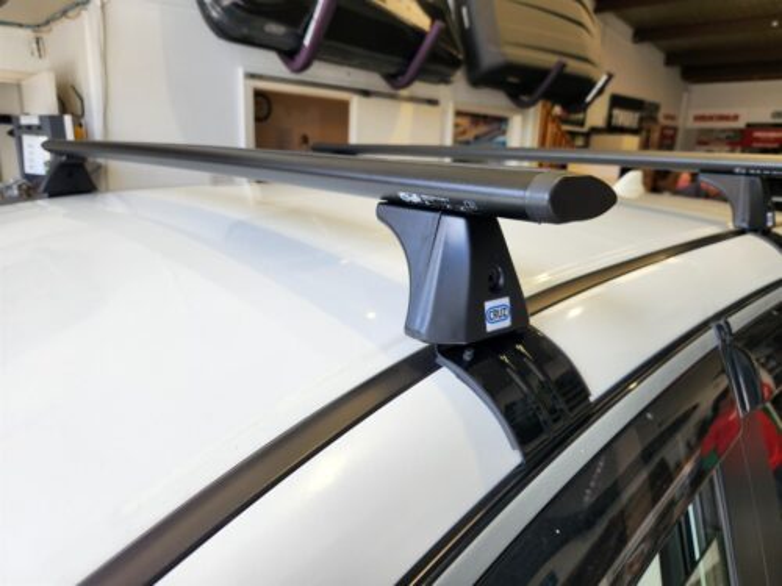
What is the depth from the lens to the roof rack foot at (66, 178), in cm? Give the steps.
Edges: (41, 188), (97, 188)
True span parallel to the image plane ≈ 12.2 cm
Apparent span = 97 - 41 = 56 px
Focal length ≈ 520 px
Distance = focal length * true span / apparent span = 520 * 12.2 / 56 = 113.3 cm
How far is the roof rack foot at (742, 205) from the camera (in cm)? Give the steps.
Edges: (702, 181), (766, 181)
True span parallel to the image plane ≈ 10.7 cm
Apparent span = 766 - 702 = 64 px
Distance = focal length * true span / apparent span = 520 * 10.7 / 64 = 86.9 cm
